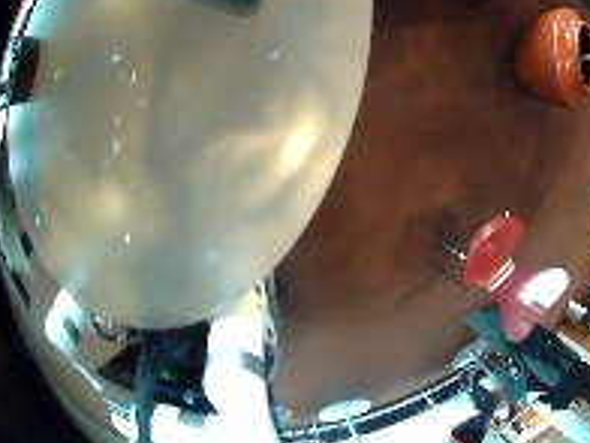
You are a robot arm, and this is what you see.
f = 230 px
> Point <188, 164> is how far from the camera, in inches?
Roughly 11 inches.
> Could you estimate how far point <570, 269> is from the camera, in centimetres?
Roughly 197 centimetres.
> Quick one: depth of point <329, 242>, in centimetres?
Roughly 123 centimetres.
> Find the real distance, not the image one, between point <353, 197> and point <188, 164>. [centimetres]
Roughly 95 centimetres.
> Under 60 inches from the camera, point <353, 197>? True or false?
True.
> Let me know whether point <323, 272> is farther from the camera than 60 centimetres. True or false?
True.
